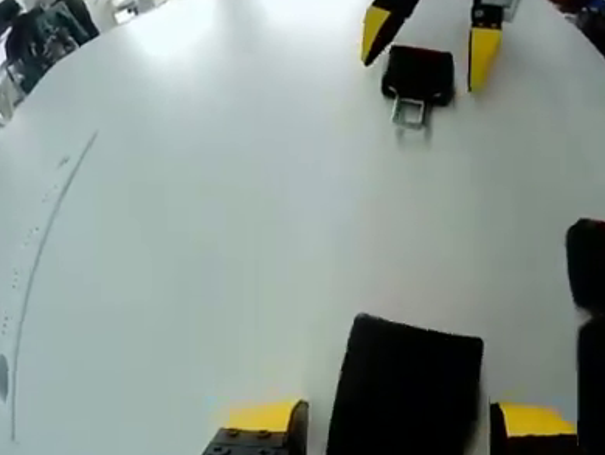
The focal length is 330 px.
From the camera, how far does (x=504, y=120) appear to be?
19.3 centimetres

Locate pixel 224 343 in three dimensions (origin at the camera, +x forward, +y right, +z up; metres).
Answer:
(0.154, -0.041, -0.056)

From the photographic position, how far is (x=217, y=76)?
28.8cm

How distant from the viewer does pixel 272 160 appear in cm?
20.9

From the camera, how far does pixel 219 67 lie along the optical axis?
0.299 m

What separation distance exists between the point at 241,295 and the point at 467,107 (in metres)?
0.195

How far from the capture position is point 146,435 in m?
0.137

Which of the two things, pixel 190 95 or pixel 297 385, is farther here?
pixel 190 95

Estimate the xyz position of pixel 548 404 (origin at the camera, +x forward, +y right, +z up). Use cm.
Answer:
(10.1, 10.5, -8.1)

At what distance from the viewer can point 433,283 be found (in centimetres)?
14.6

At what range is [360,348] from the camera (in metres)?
0.110

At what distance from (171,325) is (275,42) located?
0.279m

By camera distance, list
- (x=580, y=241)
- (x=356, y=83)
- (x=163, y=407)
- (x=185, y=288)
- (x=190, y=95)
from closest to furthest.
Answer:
(x=580, y=241), (x=163, y=407), (x=185, y=288), (x=356, y=83), (x=190, y=95)

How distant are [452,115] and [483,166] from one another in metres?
0.050

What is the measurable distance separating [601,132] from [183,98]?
1.192 ft

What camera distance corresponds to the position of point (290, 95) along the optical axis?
0.244 meters

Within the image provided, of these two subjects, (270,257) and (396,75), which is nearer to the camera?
(270,257)

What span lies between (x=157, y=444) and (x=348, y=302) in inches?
5.09

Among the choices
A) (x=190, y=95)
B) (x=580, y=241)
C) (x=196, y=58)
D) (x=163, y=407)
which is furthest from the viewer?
(x=196, y=58)

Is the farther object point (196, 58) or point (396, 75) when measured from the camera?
point (196, 58)

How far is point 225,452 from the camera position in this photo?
0.243ft

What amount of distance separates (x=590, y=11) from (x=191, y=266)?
0.953 m

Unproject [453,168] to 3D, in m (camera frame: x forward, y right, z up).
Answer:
(0.178, 0.088, 0.036)
